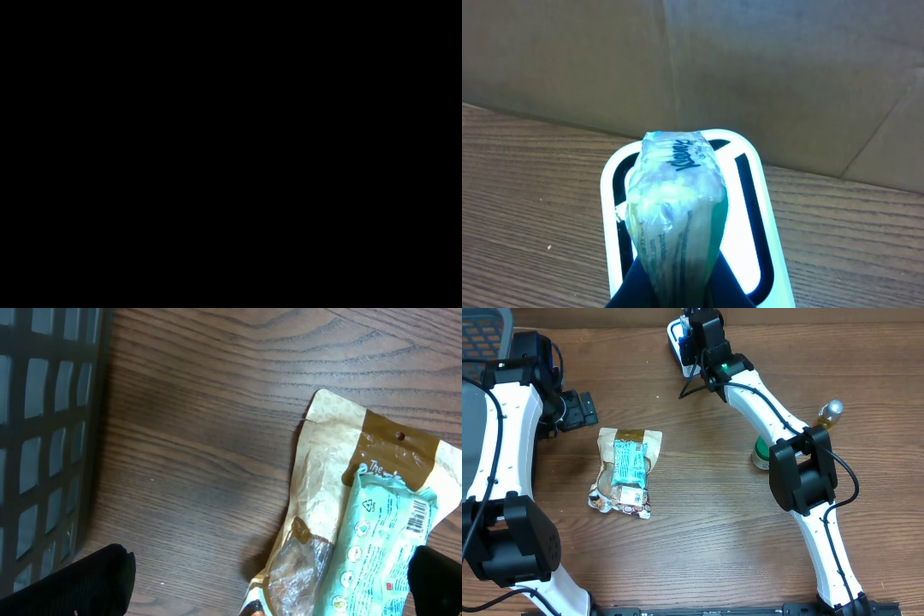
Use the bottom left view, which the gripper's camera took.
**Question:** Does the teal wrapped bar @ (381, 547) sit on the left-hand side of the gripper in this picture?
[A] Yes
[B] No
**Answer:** [B]

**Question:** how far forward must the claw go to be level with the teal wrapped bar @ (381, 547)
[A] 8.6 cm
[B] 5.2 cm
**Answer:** [A]

